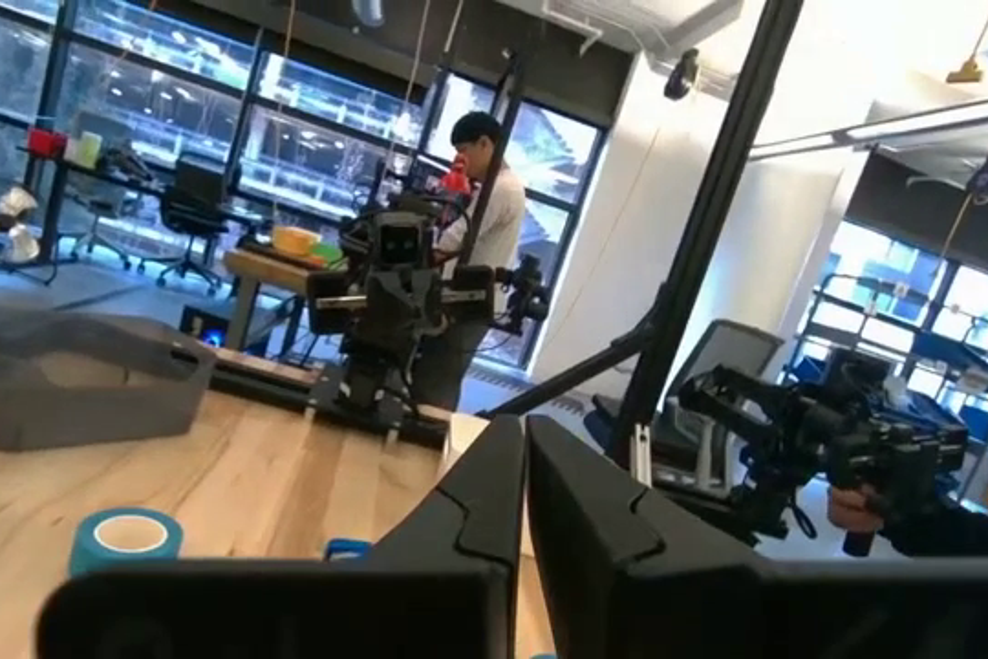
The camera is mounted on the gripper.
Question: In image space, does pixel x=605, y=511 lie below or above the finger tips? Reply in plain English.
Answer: In the picture, pixel x=605, y=511 is below the finger tips.

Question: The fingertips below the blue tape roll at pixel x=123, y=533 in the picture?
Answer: No.

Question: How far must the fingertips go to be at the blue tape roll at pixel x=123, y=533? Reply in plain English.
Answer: The blue tape roll at pixel x=123, y=533 is 0.374 m away.

